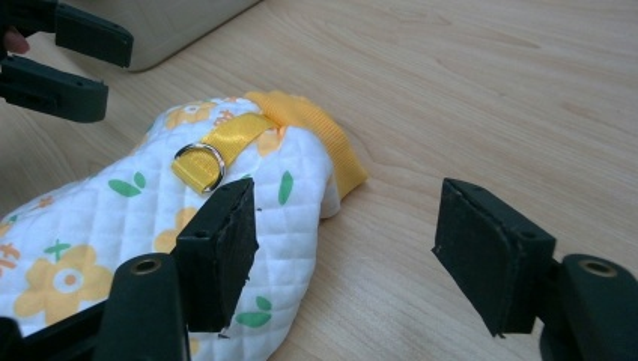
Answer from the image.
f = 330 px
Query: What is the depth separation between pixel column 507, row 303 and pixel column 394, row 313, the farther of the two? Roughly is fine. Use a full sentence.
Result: In this image, pixel column 394, row 313 is behind pixel column 507, row 303 by roughly 8 cm.
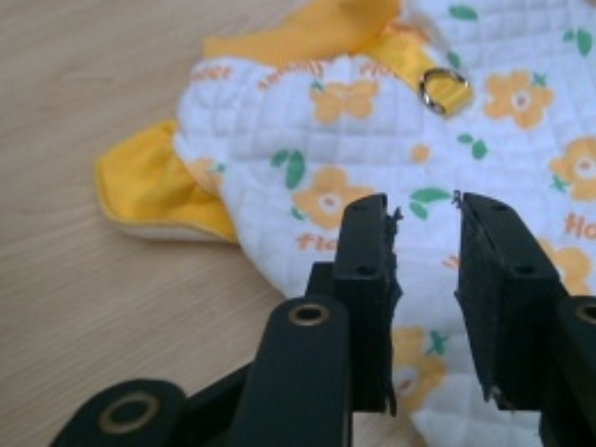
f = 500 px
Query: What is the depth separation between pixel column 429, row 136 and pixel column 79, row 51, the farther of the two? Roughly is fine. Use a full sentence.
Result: In this image, pixel column 79, row 51 is behind pixel column 429, row 136 by roughly 8 cm.
